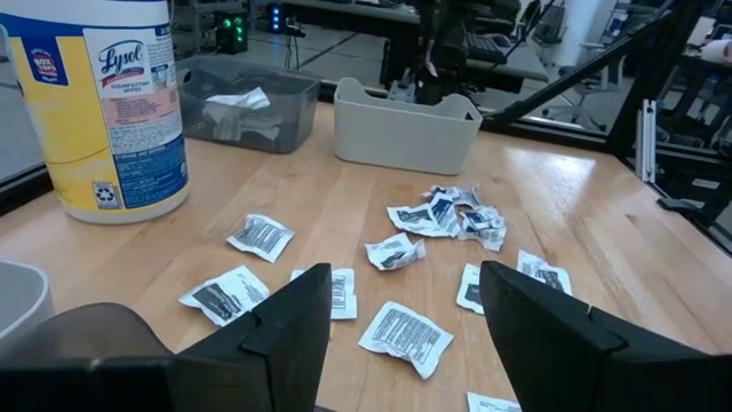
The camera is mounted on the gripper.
Input: Checking: how far is the scattered packets at x=399, y=332 from my camera right now, in cm? Tell me briefly.
Output: It's 26.2 cm away.
Input: Checking: how far is the spot at x=491, y=251 from my camera right now, in cm? Tell me briefly.
Output: It's 36.6 cm away.
Input: Checking: how far is the spot at x=341, y=372 from my camera right now, in cm? Tell me briefly.
Output: It's 23.2 cm away.
Input: Checking: how far is the spot at x=329, y=112 from my camera right now, in cm? Tell me briefly.
Output: It's 66.0 cm away.
Input: Checking: how far is the spot at x=276, y=104 from my camera right now, in cm? Tell me briefly.
Output: It's 46.1 cm away.
Input: Checking: how far is the spot at x=622, y=244 from my camera right now, in cm? Tell me briefly.
Output: It's 41.3 cm away.
